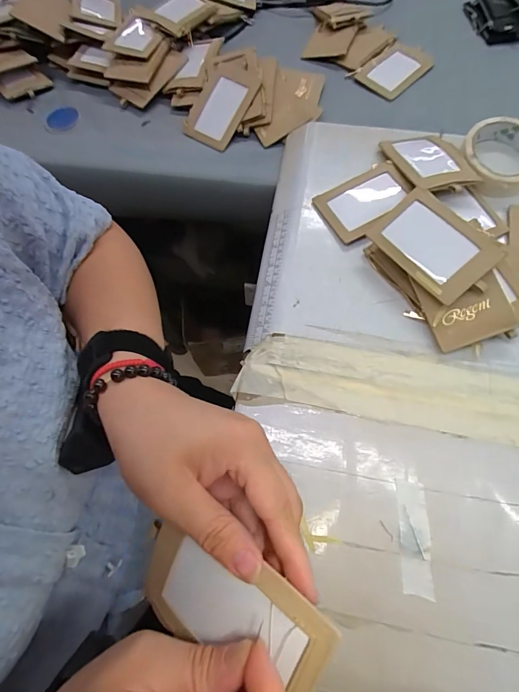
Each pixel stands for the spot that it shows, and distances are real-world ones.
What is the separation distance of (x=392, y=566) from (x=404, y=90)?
65.6 cm

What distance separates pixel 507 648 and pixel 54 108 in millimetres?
806

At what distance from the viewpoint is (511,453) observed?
33.3 centimetres

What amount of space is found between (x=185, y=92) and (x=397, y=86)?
327 millimetres

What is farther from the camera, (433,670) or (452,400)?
(452,400)

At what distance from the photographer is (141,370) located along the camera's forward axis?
0.226 metres

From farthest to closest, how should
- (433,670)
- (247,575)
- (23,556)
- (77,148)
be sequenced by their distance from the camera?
(77,148) > (433,670) > (23,556) > (247,575)

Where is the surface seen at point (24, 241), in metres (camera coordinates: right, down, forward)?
(-0.167, -0.074, 0.263)

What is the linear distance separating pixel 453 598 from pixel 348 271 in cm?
30.8

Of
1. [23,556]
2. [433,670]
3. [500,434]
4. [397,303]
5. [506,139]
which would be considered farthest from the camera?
[506,139]

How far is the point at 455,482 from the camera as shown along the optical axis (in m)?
0.326

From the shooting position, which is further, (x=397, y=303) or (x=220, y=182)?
(x=220, y=182)

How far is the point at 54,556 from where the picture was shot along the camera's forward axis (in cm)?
24.1

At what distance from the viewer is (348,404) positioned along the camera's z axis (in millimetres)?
355

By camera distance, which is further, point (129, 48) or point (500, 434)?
point (129, 48)

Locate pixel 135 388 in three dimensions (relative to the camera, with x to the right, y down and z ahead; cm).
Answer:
(-7.3, 2.5, 22.0)

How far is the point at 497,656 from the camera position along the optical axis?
0.909ft

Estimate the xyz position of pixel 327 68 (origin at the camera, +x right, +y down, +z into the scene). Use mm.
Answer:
(109, -446, 598)

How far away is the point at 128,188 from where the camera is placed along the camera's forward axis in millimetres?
550

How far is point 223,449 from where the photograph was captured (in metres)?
0.187

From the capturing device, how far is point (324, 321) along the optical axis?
385 millimetres

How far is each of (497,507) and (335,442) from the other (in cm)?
14.2

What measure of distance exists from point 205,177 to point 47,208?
274 millimetres
